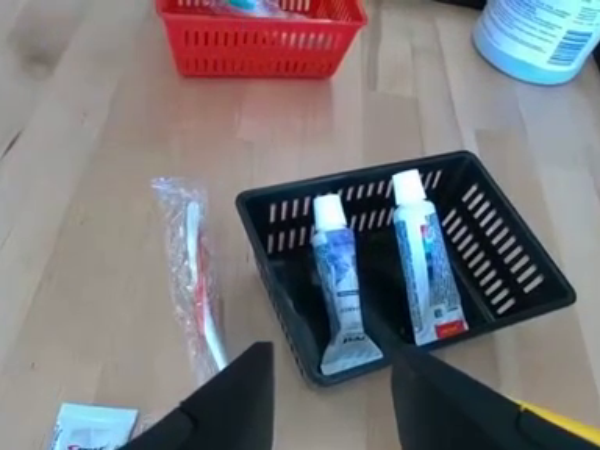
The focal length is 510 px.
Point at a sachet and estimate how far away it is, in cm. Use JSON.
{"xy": [91, 435], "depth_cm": 23.8}
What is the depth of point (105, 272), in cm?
29.1
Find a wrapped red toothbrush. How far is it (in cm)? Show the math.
Location: (191, 283)
Edges: (170, 282), (210, 275)
Apparent span = sqrt((210 - 170)^2 + (282 - 275)^2) = 41 px
True span: about 2.3 cm
Distance = focal length * true span / apparent span = 510 * 2.3 / 41 = 28.6 cm
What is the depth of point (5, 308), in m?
0.270
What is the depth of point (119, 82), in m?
0.379
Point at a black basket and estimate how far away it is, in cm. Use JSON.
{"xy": [421, 266], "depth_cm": 28.5}
